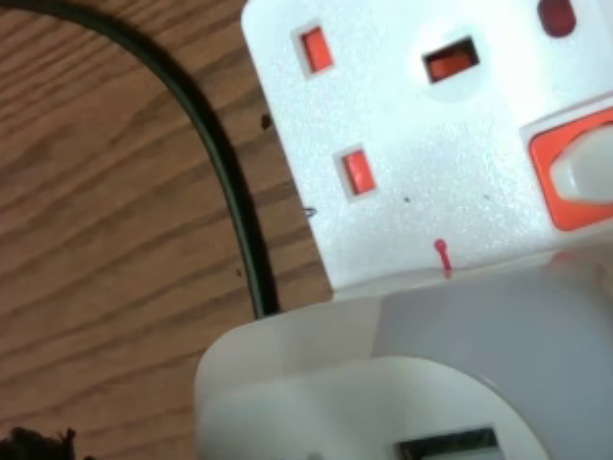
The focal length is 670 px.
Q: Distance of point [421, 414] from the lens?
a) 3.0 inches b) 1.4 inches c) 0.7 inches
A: a
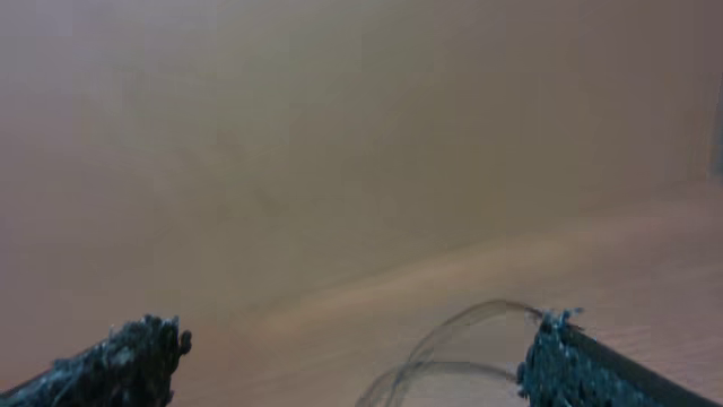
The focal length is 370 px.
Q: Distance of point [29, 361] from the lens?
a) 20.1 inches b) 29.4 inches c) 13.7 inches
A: b
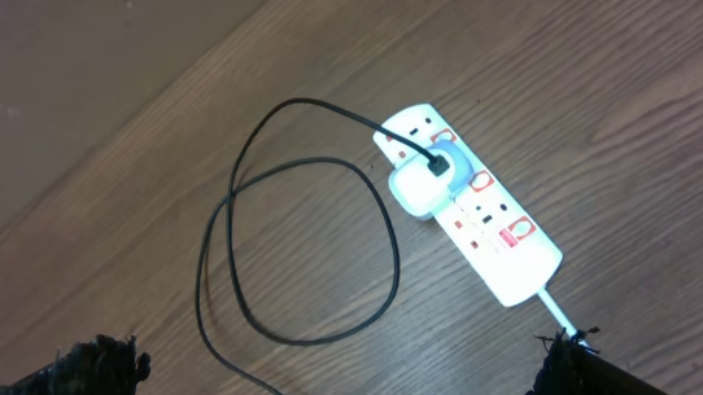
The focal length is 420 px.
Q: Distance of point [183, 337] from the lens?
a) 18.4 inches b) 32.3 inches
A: a
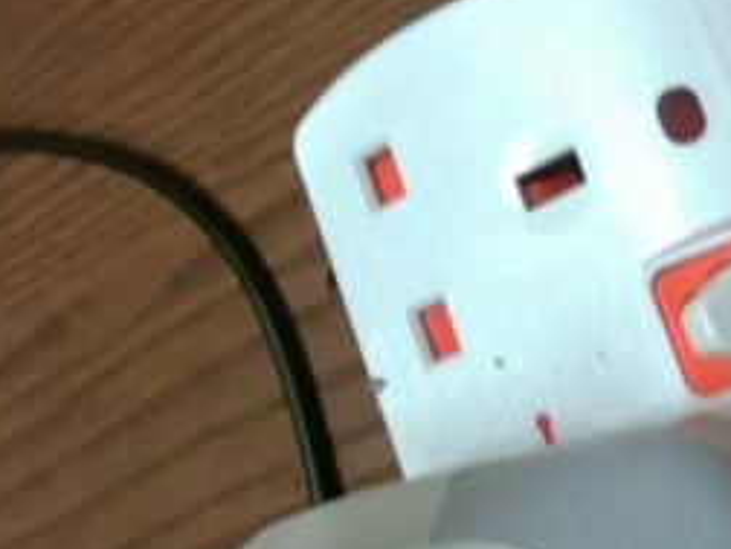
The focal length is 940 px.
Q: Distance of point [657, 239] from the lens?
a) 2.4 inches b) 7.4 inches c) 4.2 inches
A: c
